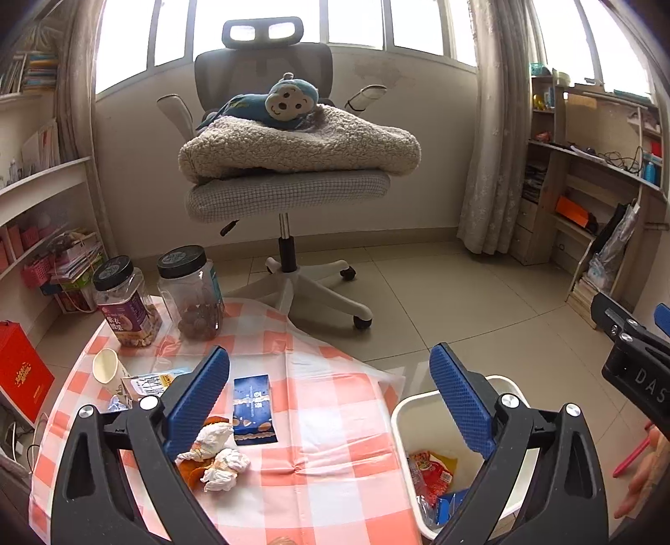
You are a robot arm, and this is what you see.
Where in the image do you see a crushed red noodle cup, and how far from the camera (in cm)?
I can't spot any crushed red noodle cup.
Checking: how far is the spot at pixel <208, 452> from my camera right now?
23.6 cm
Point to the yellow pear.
I'd need a view that shows the yellow pear, and this one doesn't.
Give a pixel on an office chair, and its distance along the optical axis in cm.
<289, 185>, 47.3 cm
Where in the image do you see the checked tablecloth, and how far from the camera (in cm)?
<327, 419>, 31.3 cm
